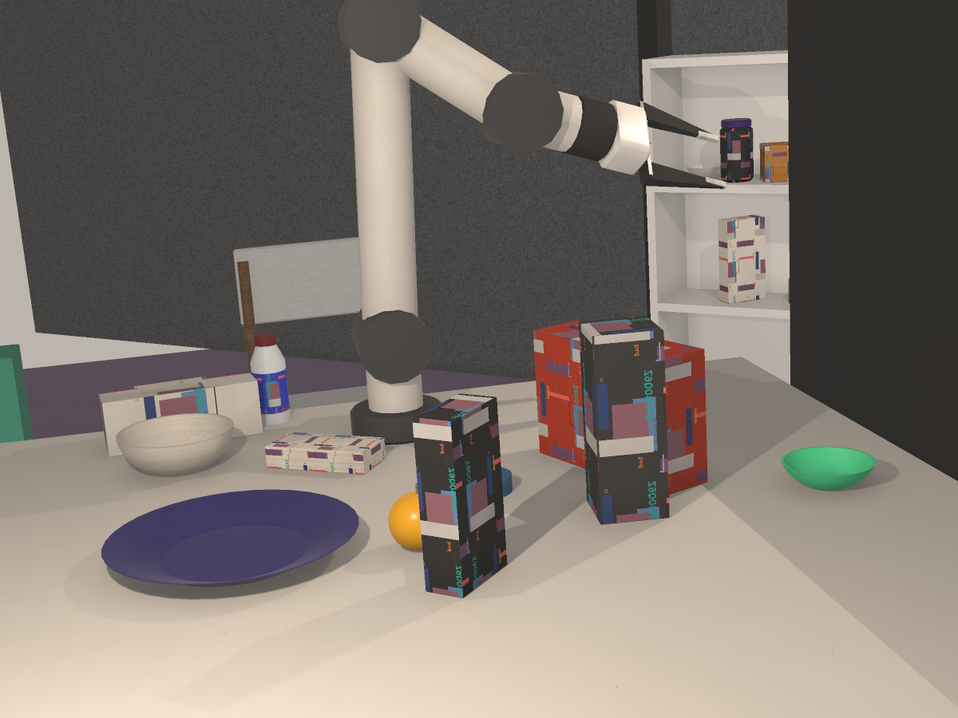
[request] i need the depth for the box near <624, 419>
a. 1.4 m b. 0.8 m
[reply] a.
[request] I'd like the distance from the camera to the bowl near <828, 467>.
a. 0.7 m b. 1.5 m c. 0.3 m
[reply] b.
[request] Is the surface at <49, 329> at less than 10 m from the camera?
a. No b. Yes
[reply] b.
[request] From where this photo was taken, how far away is the surface at <512, 507>?
a. 2.2 m b. 1.5 m
[reply] b.
[request] Quick one: depth of the surface at <724, 116>?
a. 2.8 m b. 4.5 m c. 7.2 m
[reply] a.
[request] How much farther into the scene does the surface at <235, 394> lie than the surface at <338, 535>?
a. 0.7 m b. 0.4 m
[reply] b.
[request] What distance separates the surface at <607, 513> from the camera?
a. 1.4 m b. 3.0 m c. 0.6 m d. 0.3 m
[reply] a.
